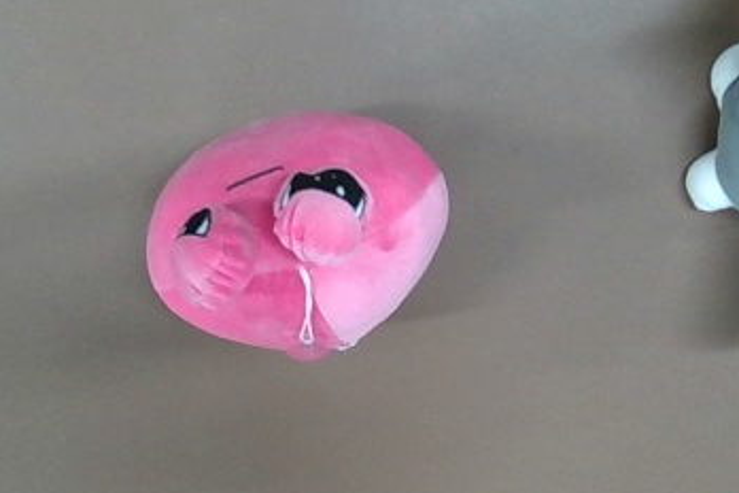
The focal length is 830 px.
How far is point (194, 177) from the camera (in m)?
0.487
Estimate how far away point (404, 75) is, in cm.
56.1
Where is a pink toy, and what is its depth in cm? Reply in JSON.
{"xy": [298, 226], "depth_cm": 39.7}
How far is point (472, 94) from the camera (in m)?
0.563
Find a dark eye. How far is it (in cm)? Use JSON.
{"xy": [332, 179], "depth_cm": 41.1}
